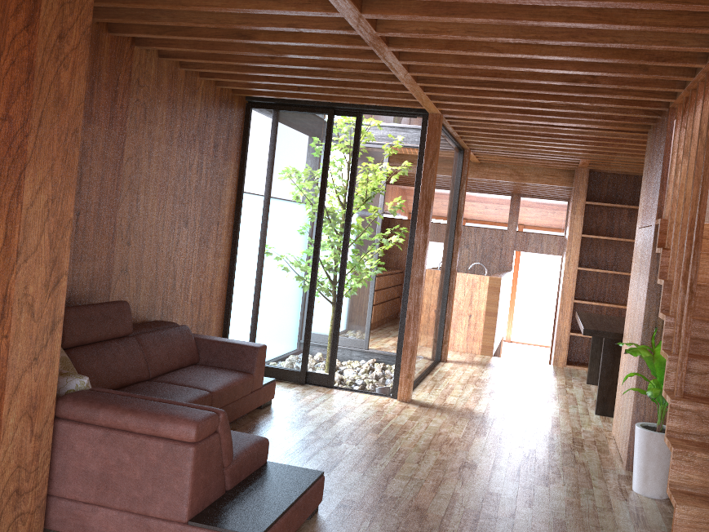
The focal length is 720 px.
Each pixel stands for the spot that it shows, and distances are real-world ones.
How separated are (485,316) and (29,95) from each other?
6.67 m

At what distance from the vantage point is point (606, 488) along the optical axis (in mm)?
4137

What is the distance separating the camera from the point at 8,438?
102 inches

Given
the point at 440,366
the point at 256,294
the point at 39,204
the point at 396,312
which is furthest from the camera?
the point at 396,312

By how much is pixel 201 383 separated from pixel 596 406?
11.1ft

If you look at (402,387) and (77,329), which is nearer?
(77,329)

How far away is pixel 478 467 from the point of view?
14.1 ft

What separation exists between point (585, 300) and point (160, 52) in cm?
559

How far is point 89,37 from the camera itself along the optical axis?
2.73 m

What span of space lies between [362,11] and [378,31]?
0.28 m

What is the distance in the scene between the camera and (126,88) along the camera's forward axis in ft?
14.6

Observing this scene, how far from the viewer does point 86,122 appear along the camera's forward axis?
4116 millimetres

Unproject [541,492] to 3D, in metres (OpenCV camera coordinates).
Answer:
(1.03, 1.25, 3.96)

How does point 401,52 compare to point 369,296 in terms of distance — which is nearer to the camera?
point 401,52

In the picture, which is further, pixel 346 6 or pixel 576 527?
pixel 576 527

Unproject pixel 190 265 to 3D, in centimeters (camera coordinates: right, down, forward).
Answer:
(-123, 0, 549)

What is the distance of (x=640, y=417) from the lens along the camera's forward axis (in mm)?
4493

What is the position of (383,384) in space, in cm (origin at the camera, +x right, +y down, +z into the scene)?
(28, 112, 683)

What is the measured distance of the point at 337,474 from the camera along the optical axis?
155 inches

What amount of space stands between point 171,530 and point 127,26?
2.81 metres

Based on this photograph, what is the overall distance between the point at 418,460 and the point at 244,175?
2935mm

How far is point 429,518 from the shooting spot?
3.45 metres

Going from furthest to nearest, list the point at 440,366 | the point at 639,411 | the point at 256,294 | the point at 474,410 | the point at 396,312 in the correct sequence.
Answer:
the point at 396,312, the point at 440,366, the point at 256,294, the point at 474,410, the point at 639,411
